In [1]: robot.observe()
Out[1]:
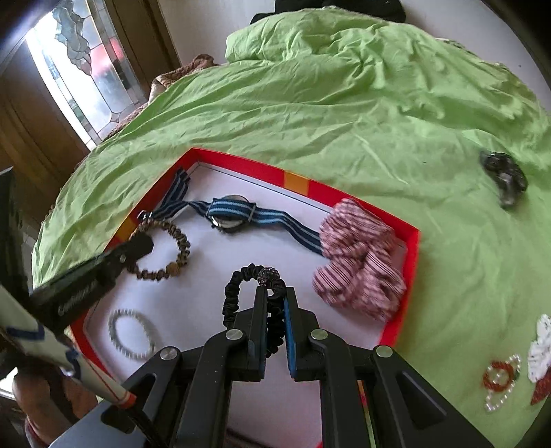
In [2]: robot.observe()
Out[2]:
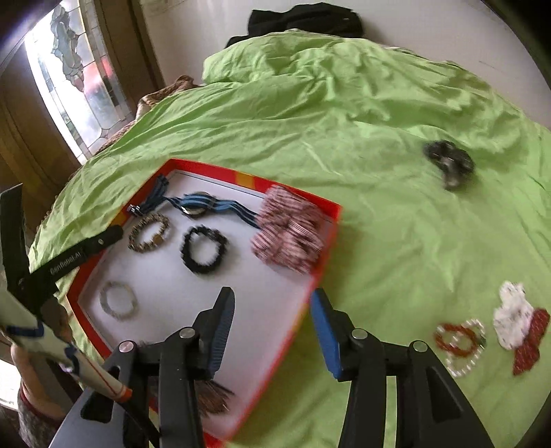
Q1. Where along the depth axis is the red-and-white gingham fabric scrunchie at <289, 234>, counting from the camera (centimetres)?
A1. It's roughly 19 cm from the lens.

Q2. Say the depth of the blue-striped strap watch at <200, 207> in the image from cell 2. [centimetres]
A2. Approximately 25 cm.

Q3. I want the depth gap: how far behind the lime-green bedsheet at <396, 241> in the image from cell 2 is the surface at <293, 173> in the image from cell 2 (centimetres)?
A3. Around 7 cm deeper.

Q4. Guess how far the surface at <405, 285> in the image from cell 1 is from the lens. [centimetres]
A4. Close to 14 cm.

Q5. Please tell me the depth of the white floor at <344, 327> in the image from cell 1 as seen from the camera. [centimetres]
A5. Roughly 15 cm.

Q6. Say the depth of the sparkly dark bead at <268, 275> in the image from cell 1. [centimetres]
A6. I'd estimate 13 cm.

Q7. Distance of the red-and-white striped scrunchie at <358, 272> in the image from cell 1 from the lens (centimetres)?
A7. Estimated at 14 cm.

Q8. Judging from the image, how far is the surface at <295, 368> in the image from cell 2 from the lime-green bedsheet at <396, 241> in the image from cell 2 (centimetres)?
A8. It comes to 17 cm.

